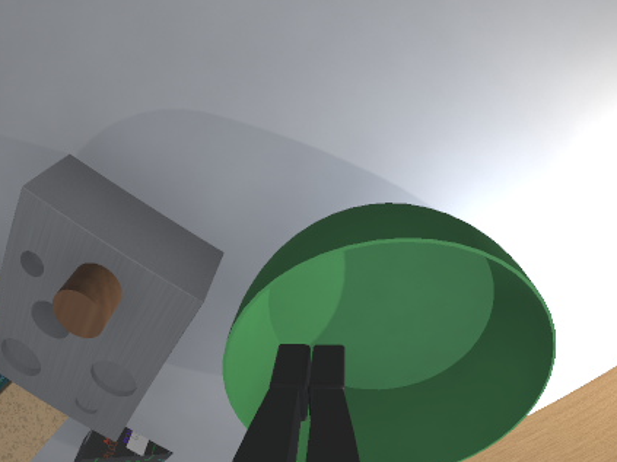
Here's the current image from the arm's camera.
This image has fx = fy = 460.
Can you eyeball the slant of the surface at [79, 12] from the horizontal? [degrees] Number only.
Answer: 0
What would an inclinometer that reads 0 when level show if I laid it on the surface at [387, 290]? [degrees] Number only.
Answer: 0
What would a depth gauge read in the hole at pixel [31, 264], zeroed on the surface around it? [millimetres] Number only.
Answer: 10
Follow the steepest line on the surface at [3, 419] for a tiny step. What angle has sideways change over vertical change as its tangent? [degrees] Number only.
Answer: 19
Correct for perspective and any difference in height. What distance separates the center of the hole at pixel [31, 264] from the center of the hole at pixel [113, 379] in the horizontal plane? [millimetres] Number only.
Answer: 80
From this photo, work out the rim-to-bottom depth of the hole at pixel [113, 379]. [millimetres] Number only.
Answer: 4
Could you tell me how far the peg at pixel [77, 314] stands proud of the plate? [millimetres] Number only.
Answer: 23
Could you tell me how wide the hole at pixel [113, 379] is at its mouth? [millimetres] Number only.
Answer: 29
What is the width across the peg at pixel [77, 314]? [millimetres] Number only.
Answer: 27
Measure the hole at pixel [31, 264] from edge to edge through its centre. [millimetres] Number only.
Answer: 15
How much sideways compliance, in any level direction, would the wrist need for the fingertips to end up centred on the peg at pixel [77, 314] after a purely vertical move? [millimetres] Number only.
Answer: 114
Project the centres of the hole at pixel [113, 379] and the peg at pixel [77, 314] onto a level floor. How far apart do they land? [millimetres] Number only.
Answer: 64
